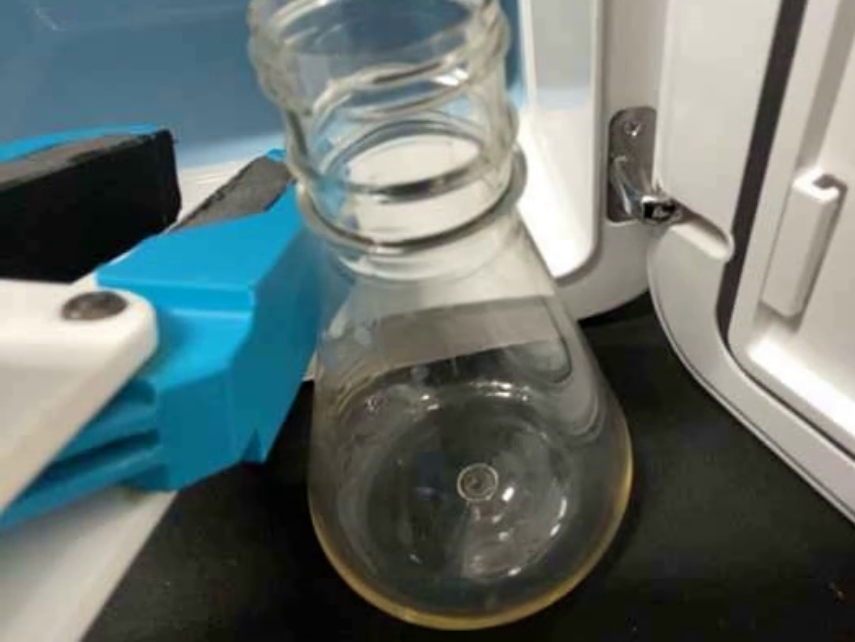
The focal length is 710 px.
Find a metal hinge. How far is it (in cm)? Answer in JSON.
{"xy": [635, 201], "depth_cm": 18.2}
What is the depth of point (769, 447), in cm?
19.4
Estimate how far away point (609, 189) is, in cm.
19.6
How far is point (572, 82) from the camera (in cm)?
18.5
